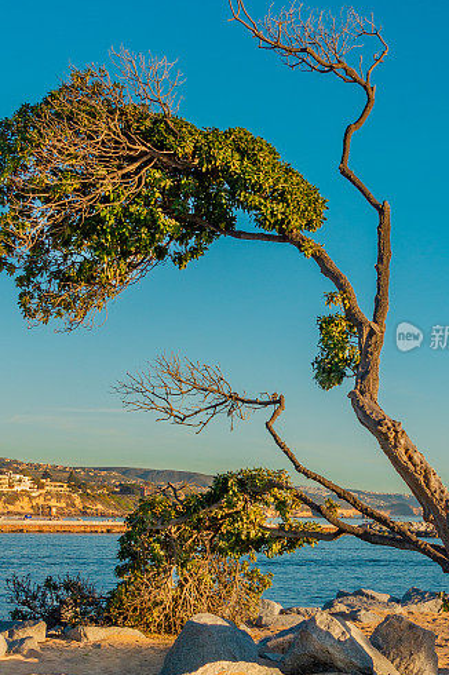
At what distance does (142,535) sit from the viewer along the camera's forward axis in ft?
46.3

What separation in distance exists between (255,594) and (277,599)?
1996 centimetres

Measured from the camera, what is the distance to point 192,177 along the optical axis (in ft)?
41.6

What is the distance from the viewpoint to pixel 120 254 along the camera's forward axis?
1261cm

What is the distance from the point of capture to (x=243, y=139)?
12.6 m

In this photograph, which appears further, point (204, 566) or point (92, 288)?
point (204, 566)

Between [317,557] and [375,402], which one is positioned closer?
[375,402]

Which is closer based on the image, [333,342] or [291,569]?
[333,342]

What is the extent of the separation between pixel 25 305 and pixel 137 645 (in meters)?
8.33

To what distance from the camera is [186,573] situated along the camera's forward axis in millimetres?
17303

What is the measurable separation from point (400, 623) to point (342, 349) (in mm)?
5590

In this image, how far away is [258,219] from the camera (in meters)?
12.4

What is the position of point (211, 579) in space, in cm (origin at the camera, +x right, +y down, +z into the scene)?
(-29, 540, 1829)

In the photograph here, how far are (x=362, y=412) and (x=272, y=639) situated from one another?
6.81 m

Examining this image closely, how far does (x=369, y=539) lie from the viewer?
1264cm

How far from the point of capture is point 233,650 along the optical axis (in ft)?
44.0

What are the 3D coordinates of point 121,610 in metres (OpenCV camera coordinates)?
(-2.36, 6.30, 18.93)

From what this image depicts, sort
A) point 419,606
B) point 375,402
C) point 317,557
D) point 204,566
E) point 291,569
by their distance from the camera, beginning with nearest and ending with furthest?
1. point 375,402
2. point 204,566
3. point 419,606
4. point 291,569
5. point 317,557

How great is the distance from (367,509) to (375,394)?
1.88 m

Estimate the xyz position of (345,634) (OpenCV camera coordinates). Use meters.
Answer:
(1.94, 4.76, 13.06)

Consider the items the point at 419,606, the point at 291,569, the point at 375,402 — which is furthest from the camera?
the point at 291,569

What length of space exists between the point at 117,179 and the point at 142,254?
4.25ft

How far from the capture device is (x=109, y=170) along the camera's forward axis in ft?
39.6
